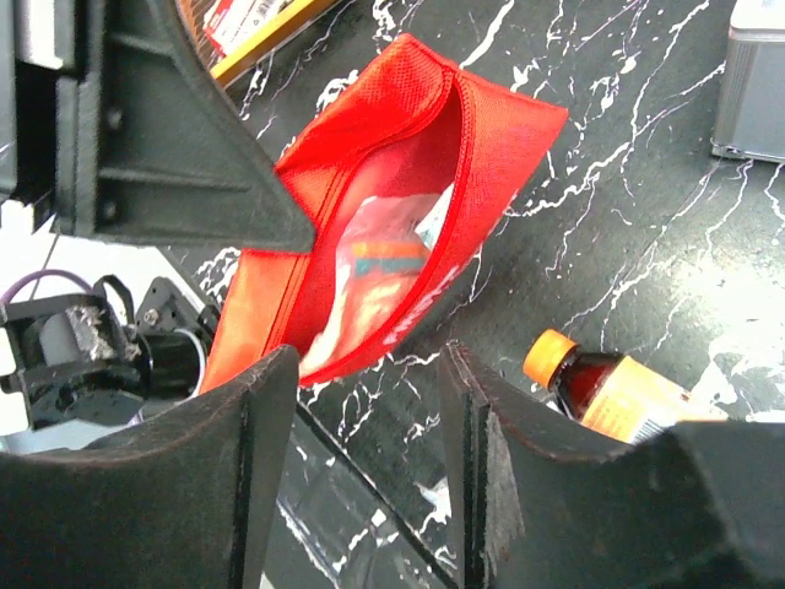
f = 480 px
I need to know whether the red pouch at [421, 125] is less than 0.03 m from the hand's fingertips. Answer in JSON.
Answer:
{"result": false}
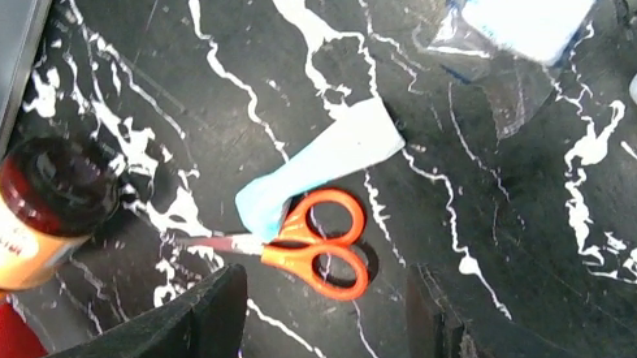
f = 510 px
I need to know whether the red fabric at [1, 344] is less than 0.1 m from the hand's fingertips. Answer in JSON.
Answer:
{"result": false}
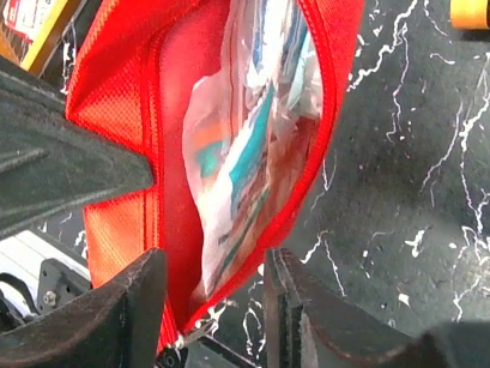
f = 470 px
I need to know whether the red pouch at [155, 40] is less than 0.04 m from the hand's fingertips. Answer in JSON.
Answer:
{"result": false}
